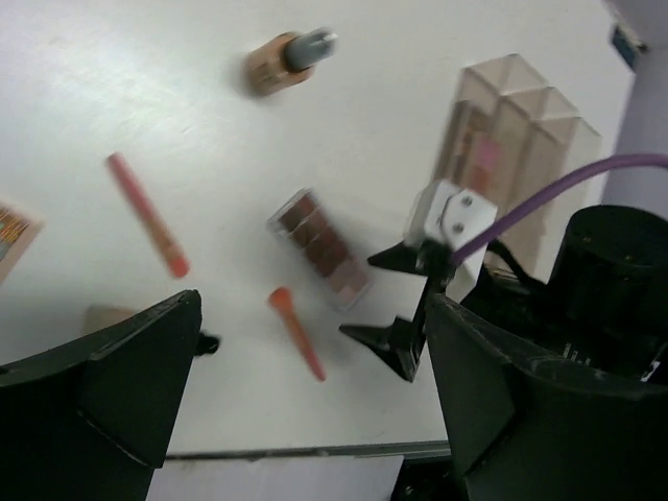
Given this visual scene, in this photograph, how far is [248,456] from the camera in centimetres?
40.2

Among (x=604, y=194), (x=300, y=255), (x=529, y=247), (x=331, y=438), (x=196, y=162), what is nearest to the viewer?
(x=196, y=162)

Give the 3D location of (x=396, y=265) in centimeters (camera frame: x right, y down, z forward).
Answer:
(6.6, 1.1, 38.9)

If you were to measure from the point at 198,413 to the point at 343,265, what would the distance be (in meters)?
0.196

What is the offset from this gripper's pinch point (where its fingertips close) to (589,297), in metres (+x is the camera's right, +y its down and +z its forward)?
(0.154, 0.008, 0.081)

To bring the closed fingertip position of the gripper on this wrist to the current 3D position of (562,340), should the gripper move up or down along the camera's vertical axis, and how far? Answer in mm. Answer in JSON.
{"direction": "down", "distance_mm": 38}

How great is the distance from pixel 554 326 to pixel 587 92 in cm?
54.6

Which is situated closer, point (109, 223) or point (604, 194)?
point (109, 223)

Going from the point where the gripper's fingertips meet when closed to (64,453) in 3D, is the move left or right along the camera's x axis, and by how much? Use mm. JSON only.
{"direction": "left", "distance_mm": 43}

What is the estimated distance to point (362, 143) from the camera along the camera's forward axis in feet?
1.369

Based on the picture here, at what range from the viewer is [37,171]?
0.275 m

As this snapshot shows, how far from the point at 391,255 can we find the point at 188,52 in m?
0.239

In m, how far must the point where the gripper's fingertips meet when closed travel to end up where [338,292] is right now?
0.280

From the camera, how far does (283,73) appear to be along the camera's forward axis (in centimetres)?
30.3

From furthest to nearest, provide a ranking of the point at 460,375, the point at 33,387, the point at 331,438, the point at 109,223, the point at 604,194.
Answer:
the point at 604,194
the point at 331,438
the point at 109,223
the point at 460,375
the point at 33,387

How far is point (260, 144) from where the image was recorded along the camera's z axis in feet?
1.175

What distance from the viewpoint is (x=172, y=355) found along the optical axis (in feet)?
0.411

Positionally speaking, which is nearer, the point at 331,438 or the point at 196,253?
the point at 196,253

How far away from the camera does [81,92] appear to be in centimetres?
28.2

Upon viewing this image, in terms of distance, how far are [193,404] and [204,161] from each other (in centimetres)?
21.2

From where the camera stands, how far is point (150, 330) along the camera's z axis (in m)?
0.110

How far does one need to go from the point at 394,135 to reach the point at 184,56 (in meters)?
0.222

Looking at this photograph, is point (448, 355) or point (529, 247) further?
point (529, 247)

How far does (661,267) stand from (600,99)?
0.601 metres

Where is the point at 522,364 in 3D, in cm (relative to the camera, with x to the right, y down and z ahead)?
(3.9, 2.2, 8.1)

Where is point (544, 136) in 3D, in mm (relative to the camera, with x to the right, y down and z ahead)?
(316, -171, 588)

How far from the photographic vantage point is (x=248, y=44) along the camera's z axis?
339 mm
